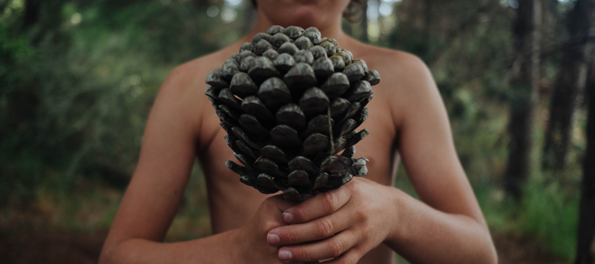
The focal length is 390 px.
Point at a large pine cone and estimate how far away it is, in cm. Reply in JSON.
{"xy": [293, 111], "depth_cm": 31.3}
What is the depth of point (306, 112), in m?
0.32
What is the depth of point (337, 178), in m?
0.36
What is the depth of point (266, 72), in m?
0.31
